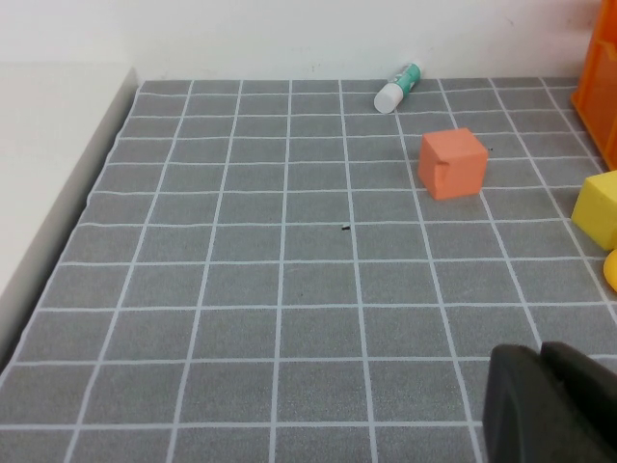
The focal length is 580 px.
- Which is the more distant of the spot at pixel (x=428, y=206) and the spot at pixel (x=363, y=24)?
- the spot at pixel (x=363, y=24)
- In terms of distance from the camera, does the spot at pixel (x=346, y=442) exceed the spot at pixel (x=350, y=126)? Write 1 for yes and 0 for no.
- 0
- Determine the distance from the spot at pixel (x=346, y=442) to the spot at pixel (x=434, y=122). Measure in cm.
- 32.3 cm
- Between the spot at pixel (x=417, y=274) and the spot at pixel (x=93, y=57), how much farther out is the latter? Measure in cm.
- 20.8 cm
- Is the spot at pixel (x=434, y=122) less than 90 cm out from the lens? Write 1 for yes and 0 for no.
- 1
- Compute the norm of the vector from the spot at pixel (x=93, y=57) to the spot at pixel (x=363, y=24). Measure in cm.
- 26.8 cm
